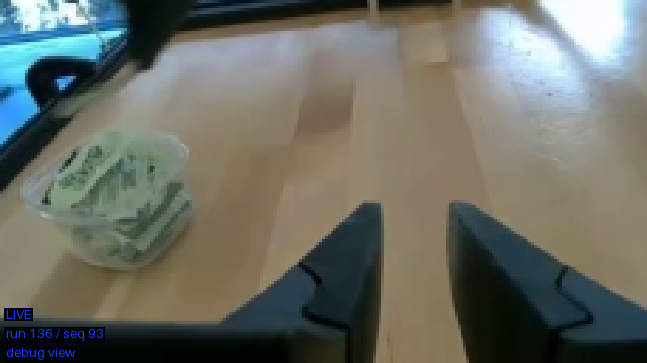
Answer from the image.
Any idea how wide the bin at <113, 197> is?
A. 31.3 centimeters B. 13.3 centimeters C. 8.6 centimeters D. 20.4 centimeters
C
